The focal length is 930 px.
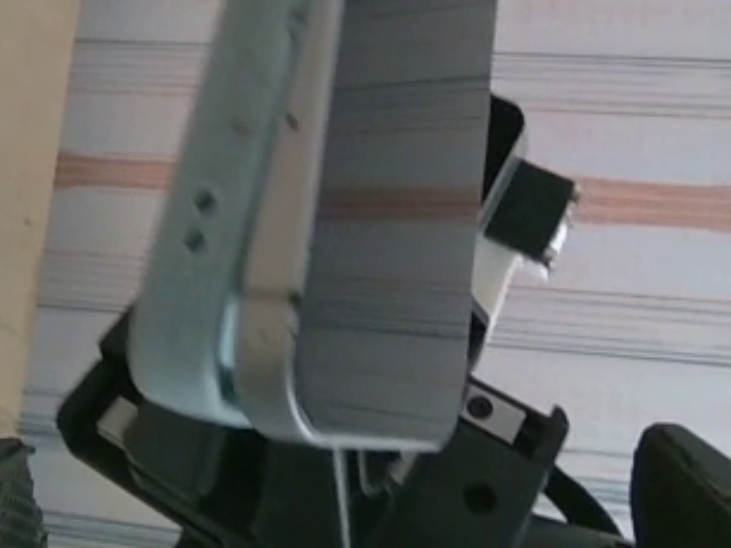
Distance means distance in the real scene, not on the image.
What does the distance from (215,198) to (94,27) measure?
2.532 ft

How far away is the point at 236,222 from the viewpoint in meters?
0.11

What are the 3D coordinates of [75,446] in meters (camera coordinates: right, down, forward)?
(-0.066, 0.039, 0.213)

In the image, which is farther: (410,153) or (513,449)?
(513,449)

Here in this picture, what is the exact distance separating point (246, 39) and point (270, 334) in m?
0.04

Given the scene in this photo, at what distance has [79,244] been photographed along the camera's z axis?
0.80 meters

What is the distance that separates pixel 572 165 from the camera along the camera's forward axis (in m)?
0.75

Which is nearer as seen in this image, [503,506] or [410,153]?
[410,153]

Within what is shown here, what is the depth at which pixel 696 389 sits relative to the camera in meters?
0.73

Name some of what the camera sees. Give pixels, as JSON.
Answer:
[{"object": "glossy dark phone", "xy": [413, 67]}]

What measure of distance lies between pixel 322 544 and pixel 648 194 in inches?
24.50

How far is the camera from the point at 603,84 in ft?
2.48

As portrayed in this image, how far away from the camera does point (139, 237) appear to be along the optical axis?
795mm

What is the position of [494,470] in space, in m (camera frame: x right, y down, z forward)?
(0.027, 0.041, 0.207)

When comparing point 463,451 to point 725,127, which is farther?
point 725,127

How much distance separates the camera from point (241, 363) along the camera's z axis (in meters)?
0.11

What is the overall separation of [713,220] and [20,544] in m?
0.71

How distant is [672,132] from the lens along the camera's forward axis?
2.445 ft
